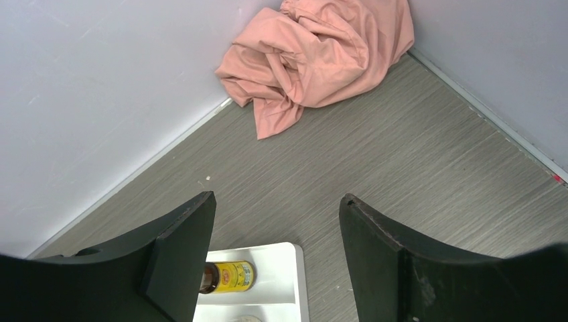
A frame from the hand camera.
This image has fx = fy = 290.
(1) If the end effector travels 2 centimeters straight along where it's pointed, does it stop short of the white tray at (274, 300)?
Solution: yes
(2) What is the distance between the camera and the pink cloth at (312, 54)? [cm]
Solution: Maybe 41.0 centimeters.
(3) lateral delta fingertips to the pink cloth
[cm]
Solution: Just about 4.9 centimeters right.
